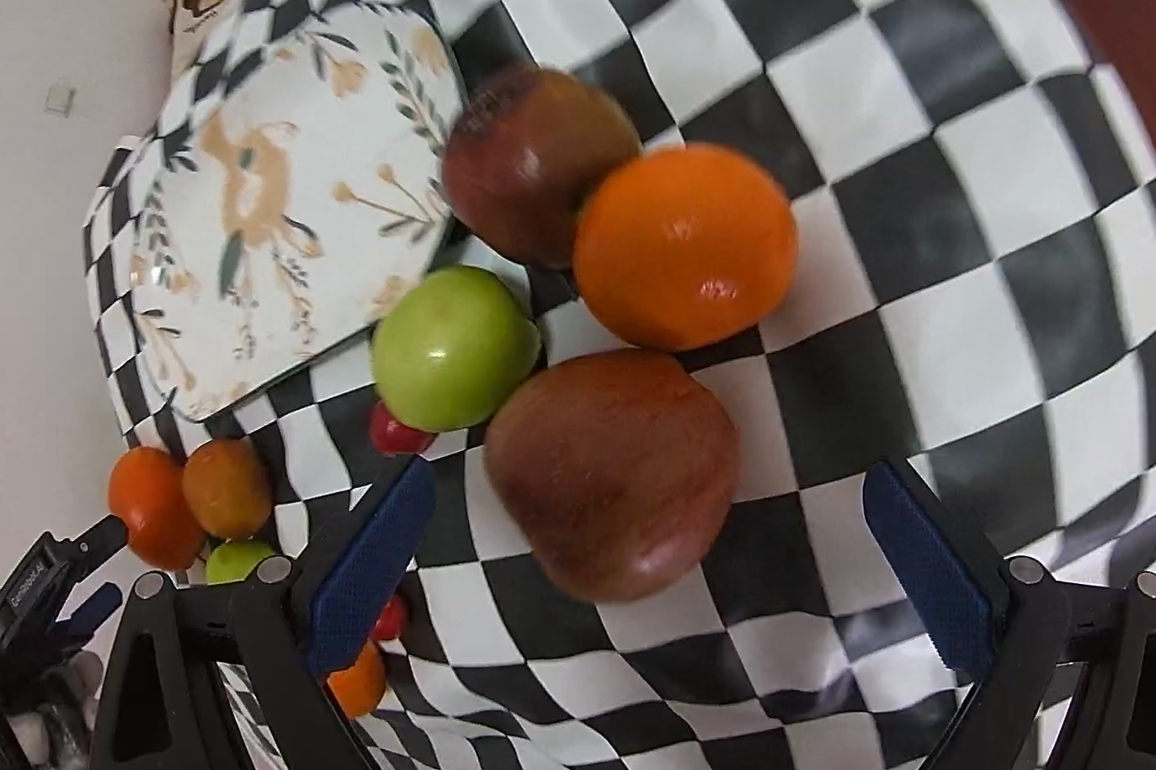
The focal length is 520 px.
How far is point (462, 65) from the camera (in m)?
0.189
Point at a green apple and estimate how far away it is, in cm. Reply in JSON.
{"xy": [457, 343], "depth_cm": 15.1}
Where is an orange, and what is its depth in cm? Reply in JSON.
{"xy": [686, 241], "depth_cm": 12.1}
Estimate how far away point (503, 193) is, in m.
0.141
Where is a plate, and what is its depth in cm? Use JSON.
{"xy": [298, 215], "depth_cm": 21.0}
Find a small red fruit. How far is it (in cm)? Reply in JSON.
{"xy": [391, 438], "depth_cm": 17.8}
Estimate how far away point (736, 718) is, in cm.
14.5
